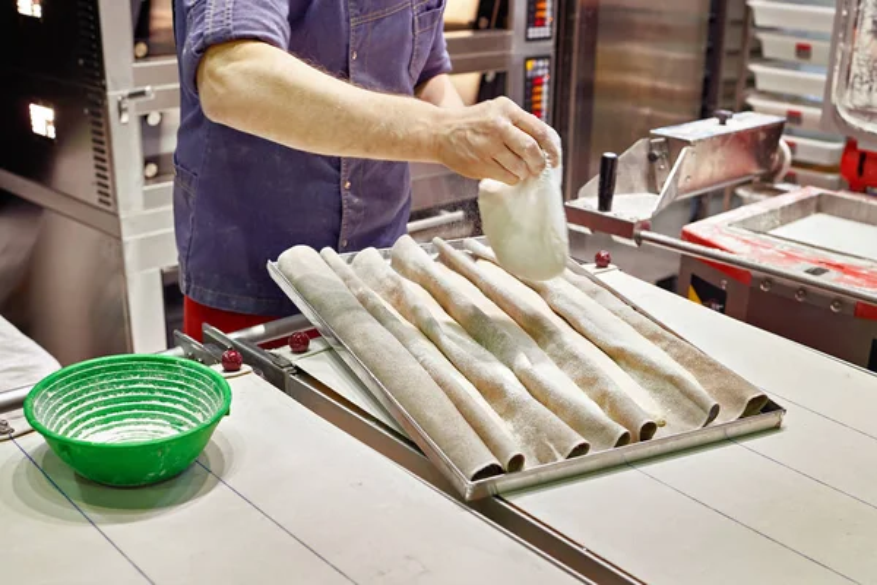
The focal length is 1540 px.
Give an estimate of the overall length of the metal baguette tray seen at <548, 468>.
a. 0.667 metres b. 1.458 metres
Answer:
a
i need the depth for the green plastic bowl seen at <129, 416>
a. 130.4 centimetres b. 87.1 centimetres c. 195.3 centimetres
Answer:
c
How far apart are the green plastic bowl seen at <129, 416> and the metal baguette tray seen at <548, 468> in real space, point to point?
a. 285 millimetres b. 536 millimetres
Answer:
b
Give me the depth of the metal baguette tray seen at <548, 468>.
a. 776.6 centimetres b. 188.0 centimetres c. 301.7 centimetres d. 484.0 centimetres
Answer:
b
